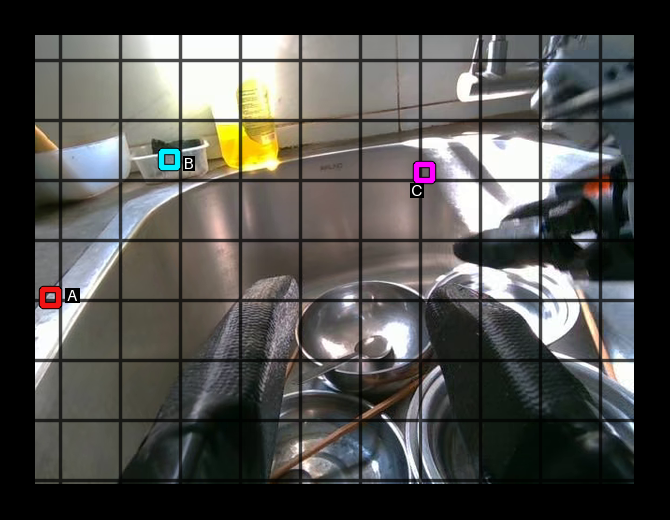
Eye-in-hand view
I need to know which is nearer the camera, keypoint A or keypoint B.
keypoint A
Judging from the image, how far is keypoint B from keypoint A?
0.242 meters
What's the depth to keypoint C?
0.496 meters
